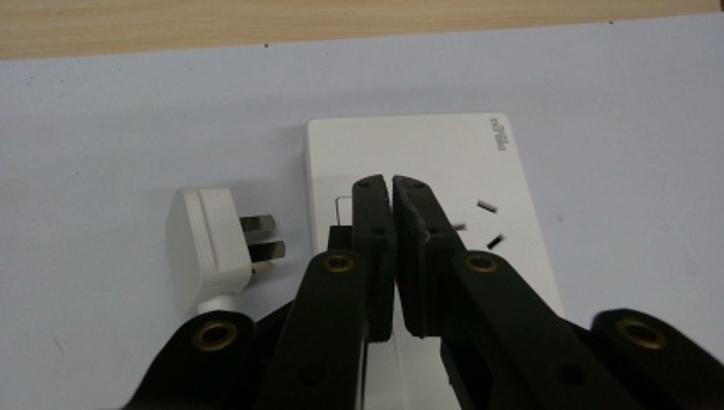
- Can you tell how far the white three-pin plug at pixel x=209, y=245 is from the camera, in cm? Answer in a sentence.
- Relative to the camera, the white three-pin plug at pixel x=209, y=245 sits at a depth of 11.1 centimeters.
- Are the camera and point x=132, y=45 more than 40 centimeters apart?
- No.
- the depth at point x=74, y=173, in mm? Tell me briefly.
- In camera coordinates, point x=74, y=173 has a depth of 150 millimeters.
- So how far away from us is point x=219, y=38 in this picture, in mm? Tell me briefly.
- Point x=219, y=38 sits 184 millimeters from the camera.
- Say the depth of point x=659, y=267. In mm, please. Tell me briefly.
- The camera is separated from point x=659, y=267 by 170 millimeters.
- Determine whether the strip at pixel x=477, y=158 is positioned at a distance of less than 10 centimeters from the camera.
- No.
